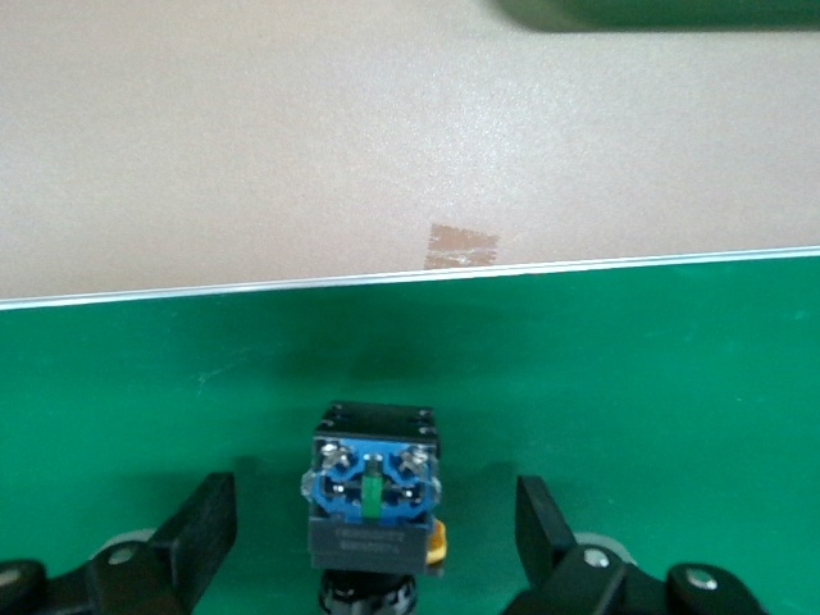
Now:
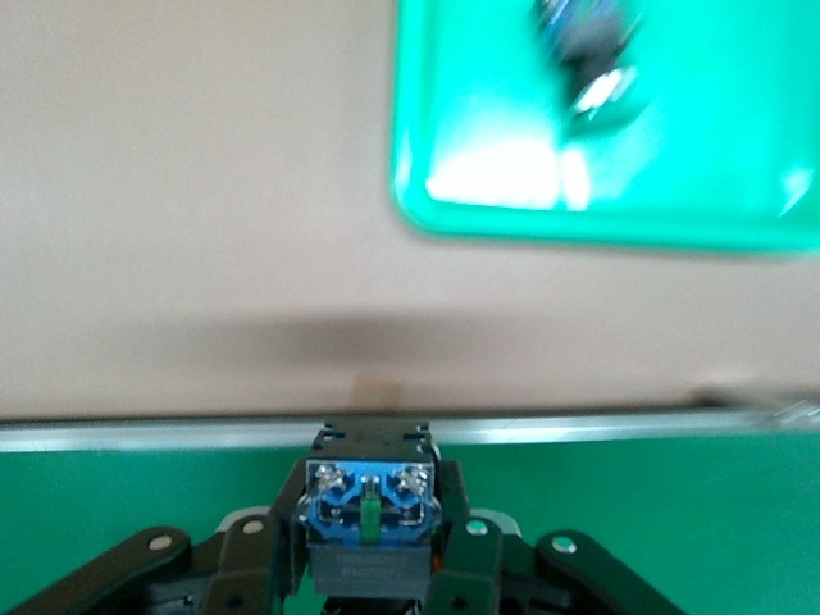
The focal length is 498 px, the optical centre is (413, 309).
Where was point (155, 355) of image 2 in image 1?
[159, 216]
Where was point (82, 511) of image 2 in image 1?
[60, 399]
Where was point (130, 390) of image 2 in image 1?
[128, 266]
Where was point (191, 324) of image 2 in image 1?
[204, 170]
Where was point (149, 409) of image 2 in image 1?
[154, 291]
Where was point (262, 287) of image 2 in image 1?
[298, 112]
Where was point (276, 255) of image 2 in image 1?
[316, 65]
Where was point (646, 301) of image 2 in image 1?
out of view
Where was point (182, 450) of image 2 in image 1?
[200, 299]
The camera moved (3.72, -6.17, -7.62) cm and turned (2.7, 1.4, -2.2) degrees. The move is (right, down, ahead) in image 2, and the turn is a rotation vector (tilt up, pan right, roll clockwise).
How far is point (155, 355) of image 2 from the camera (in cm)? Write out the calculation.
Match in image 1: (159, 216)
Lens distortion: small
Without the rotation = (159, 216) rotated by (-2.7, -1.4, 2.2) degrees = (149, 229)
Disparity in y = 229 − 355 = -126 px
Pixels from centre = 229 − 309 = -80 px
Depth = (focal length × move down − pixels from centre × move ahead) / disparity = (498 × (-6.17) − (-80) × (-7.62)) / (-126) = (-3072.66 − 609.6) / (-126) = -3682.26 / (-126) = 29.2 cm
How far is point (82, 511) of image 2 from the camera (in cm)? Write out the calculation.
Match in image 1: (60, 399)
Lens distortion: small
Without the rotation = (60, 399) rotated by (-2.7, -1.4, 2.2) degrees = (34, 411)
Disparity in y = 411 − 511 = -100 px
Pixels from centre = 411 − 309 = 102 px
Depth = (focal length × move down − pixels from centre × move ahead) / disparity = (498 × (-6.17) − 102 × (-7.62)) / (-100) = (-3072.66 − (-777.24)) / (-100) = -2295.42 / (-100) = 23.0 cm
